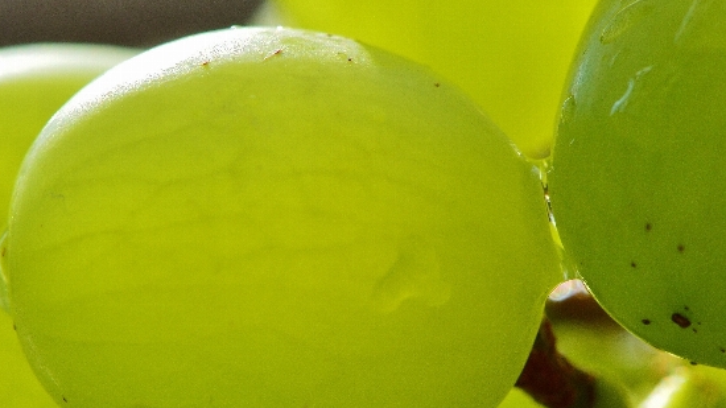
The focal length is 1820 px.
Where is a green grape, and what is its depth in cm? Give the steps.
Location: (275, 262)
Opposite edges: (9, 254), (556, 273)
Span in the image = sqrt((556 - 9)^2 + (273 - 254)^2) = 547 px
True span: about 1.8 cm
Depth = focal length * true span / span in the image = 1820 * 1.8 / 547 = 6.0 cm
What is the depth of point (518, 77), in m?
0.075
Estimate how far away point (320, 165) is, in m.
0.060
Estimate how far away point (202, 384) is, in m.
0.060
